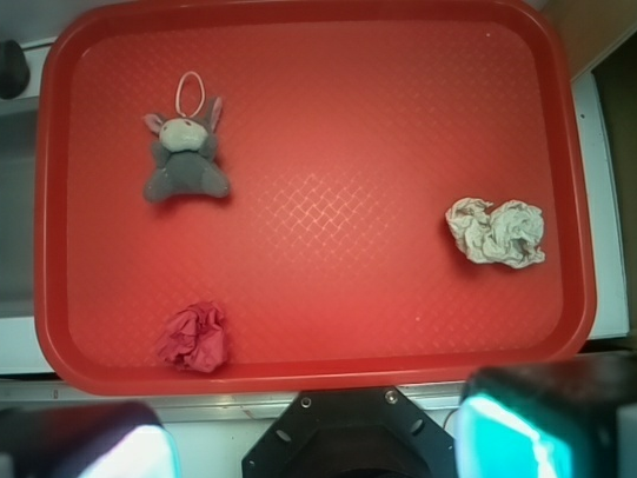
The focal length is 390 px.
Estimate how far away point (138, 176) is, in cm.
29.3
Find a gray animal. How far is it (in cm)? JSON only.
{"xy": [184, 160], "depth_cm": 26.1}
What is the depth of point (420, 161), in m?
0.297
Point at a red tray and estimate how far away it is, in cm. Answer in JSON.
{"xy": [353, 71], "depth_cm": 29.8}
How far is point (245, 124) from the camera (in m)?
0.296
